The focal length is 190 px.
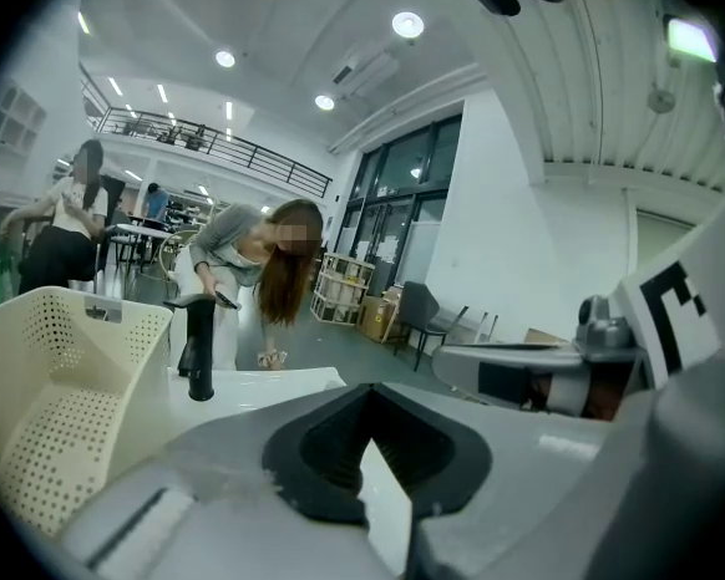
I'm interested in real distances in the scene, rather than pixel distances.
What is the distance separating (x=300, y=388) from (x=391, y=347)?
1.899m

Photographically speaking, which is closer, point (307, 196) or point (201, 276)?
point (201, 276)

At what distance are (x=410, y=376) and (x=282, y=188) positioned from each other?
5.876 metres

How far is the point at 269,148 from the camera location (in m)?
4.615

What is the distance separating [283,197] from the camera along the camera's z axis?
5117mm

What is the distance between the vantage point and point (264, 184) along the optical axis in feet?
15.596

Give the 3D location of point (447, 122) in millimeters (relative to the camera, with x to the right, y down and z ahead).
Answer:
(1770, -3533, 2965)

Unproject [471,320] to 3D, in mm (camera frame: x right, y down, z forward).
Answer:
(1206, 339, 1897)

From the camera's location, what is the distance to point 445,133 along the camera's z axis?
3.038 m

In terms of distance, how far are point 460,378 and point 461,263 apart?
2.469 metres

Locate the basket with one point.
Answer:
[49,390]

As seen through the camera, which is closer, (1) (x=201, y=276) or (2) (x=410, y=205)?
(1) (x=201, y=276)

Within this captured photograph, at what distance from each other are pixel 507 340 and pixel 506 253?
974mm

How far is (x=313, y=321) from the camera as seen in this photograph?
91.39 inches

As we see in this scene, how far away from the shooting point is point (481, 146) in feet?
6.746

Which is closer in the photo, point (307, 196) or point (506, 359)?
point (506, 359)

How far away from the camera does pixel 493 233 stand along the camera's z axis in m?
1.930

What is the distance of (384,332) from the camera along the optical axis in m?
2.210
